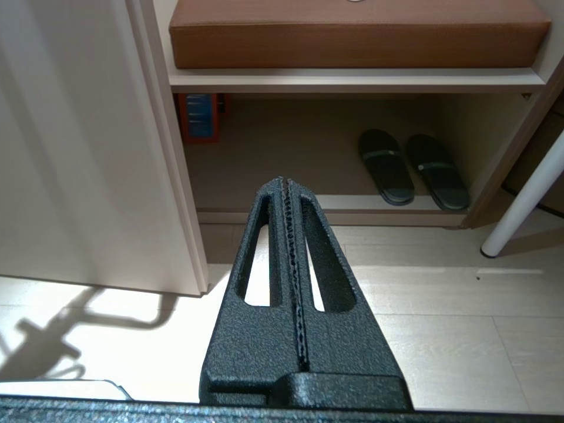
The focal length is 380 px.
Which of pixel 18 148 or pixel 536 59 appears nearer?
pixel 18 148

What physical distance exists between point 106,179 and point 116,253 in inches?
8.79

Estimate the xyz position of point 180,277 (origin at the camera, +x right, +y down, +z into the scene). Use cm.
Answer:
(-22.9, 14.7, 82.4)

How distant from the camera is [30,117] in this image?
520 mm

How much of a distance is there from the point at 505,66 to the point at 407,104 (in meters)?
0.515

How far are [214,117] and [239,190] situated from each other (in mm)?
238

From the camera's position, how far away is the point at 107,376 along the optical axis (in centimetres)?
75.7

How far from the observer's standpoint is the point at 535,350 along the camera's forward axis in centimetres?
84.2

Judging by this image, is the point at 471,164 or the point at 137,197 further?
the point at 471,164

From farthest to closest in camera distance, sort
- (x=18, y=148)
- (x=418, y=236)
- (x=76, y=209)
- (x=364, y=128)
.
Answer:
(x=364, y=128) > (x=418, y=236) > (x=76, y=209) > (x=18, y=148)

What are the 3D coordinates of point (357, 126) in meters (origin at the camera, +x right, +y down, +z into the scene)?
(0.229, -0.265, 1.203)

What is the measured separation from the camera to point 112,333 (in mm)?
814

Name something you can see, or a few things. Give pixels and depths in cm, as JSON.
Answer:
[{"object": "slippers", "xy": [442, 177], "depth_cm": 102.3}]

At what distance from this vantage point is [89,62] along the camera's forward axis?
1.490ft

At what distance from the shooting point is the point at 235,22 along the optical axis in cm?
68.2

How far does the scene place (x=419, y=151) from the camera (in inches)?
43.29

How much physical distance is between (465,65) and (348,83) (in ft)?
0.756

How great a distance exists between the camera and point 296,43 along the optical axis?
28.00 inches
